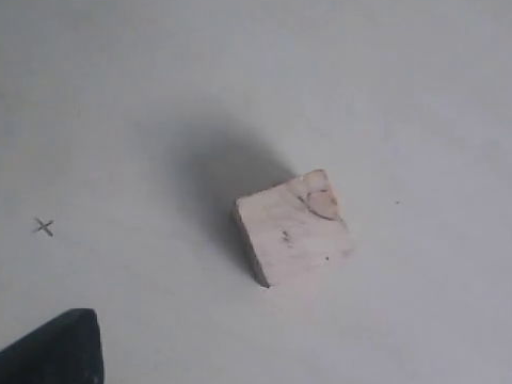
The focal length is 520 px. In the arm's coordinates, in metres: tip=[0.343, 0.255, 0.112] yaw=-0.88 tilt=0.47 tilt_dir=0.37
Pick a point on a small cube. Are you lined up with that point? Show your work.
Small cube: pixel (292, 228)
Spot straight below the gripper: (259, 292)
Error right in the picture ≈ 0.010 m
Error up in the picture ≈ 0.029 m
Picture right, in the arm's axes = (cos(yaw), sin(yaw)) = (cos(-0.88), sin(-0.88)) = (0.637, -0.771)
Picture up, in the arm's axes = (-sin(yaw), cos(yaw)) = (0.771, 0.637)
Move = error right × picture right + error up × picture up = 0.010 × (0.637, -0.771) + 0.029 × (0.771, 0.637) = (0.029, 0.011) m
New position = tip + move = (0.343, 0.255) + (0.029, 0.011) = (0.372, 0.266) m
Distance to move = √(0.029² + 0.011²) = 0.031 m
Lined up (within 0.02 m)? 0.031 ≥ 0.02, so no
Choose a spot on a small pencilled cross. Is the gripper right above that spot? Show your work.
Small pencilled cross: pixel (44, 226)
Spot straight below the gripper: (259, 292)
Error right in the picture ≈ -0.094 m
Error up in the picture ≈ 0.029 m
Picture right, in the arm's axes = (cos(yaw), sin(yaw)) = (cos(-0.88), sin(-0.88)) = (0.637, -0.771)
Picture up, in the arm's axes = (-sin(yaw), cos(yaw)) = (0.771, 0.637)
Move = error right × picture right + error up × picture up = -0.094 × (0.637, -0.771) + 0.029 × (0.771, 0.637) = (-0.038, 0.091) m
New position = tip + move = (0.343, 0.255) + (-0.038, 0.091) = (0.305, 0.346) m
Distance to move = √((-0.038)² + 0.091²) = 0.099 m
Lined up (within 0.02 m)? 0.099 ≥ 0.02, so no
